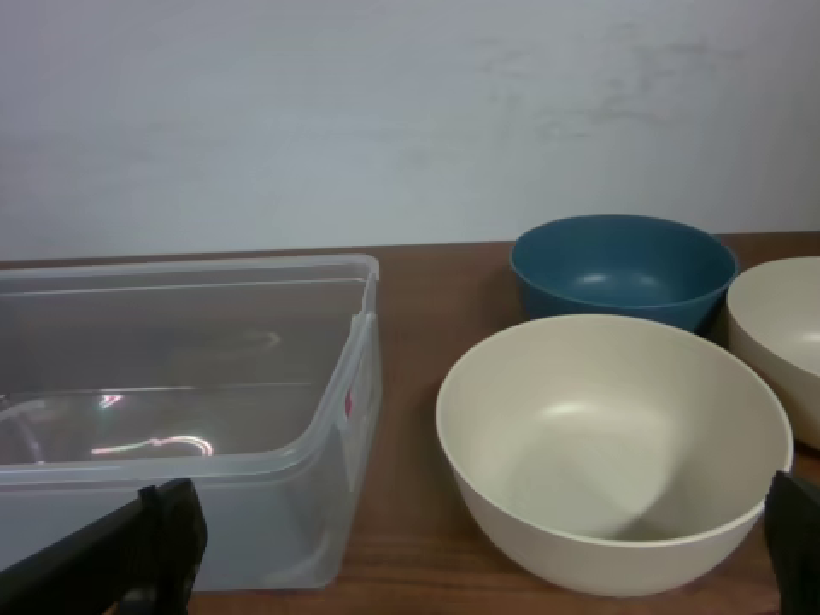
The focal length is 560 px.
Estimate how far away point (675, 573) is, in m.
0.22
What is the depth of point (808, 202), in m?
0.61
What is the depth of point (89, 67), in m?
0.55
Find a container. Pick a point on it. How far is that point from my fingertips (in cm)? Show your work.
Where the fingertips would meet: pixel (468, 509), depth ≈ 9.5 cm
Container: pixel (617, 441), depth ≈ 33.9 cm
Ahead = object depth - fingertip depth = 33.9 - 9.5 = 24.4 cm
Right of the fingertips ≈ 9.1 cm
Down from the fingertips ≈ 4.9 cm
Distance = √(ahead² + right² + down²) = √(24.4² + 9.1² + 4.9²) = 26.5 cm
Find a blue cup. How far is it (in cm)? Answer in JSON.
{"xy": [629, 265], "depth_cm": 50.4}
